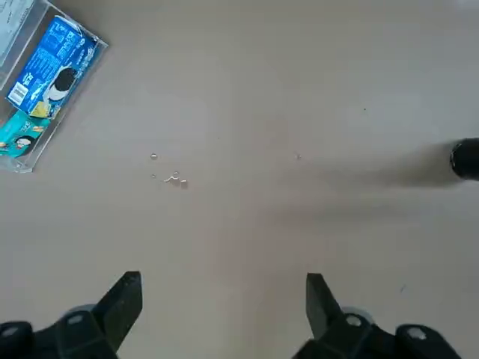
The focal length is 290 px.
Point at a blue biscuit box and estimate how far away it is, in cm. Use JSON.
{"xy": [52, 72], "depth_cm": 51.3}
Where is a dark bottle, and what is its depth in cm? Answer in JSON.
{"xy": [465, 153], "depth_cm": 55.8}
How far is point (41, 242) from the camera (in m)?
0.625
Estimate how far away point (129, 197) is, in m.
0.610
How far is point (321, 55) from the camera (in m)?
0.568
